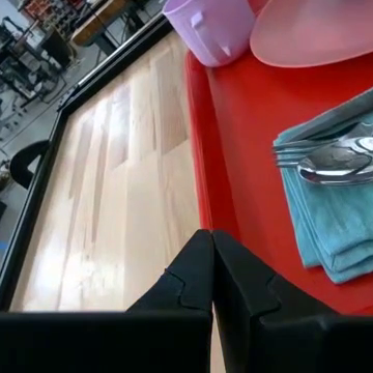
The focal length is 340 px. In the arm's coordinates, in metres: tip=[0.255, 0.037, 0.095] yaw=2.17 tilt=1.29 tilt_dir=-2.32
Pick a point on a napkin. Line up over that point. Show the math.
Napkin: at (369, 224)
Going straight down, the gripper lands at: (327, 346)
Offset right in the image ≈ 0.042 m
Offset up in the image ≈ 0.050 m
Image right, in the arm's axes = (cos(yaw), sin(yaw)) = (cos(2.17), sin(2.17)) = (-0.564, 0.826)
Image up, in the arm's axes = (-sin(yaw), cos(yaw)) = (-0.826, -0.564)
Move = offset right × image right + offset up × image up = 0.042 × (-0.564, 0.826) + 0.050 × (-0.826, -0.564) = (-0.065, 0.006) m
Target = tip + move = (0.255, 0.037) + (-0.065, 0.006) = (0.190, 0.043) m
Distance to move = √((-0.065)² + 0.006²) = 0.065 m
Lined up already (within 0.02 m)? 0.065 ≥ 0.02, so no
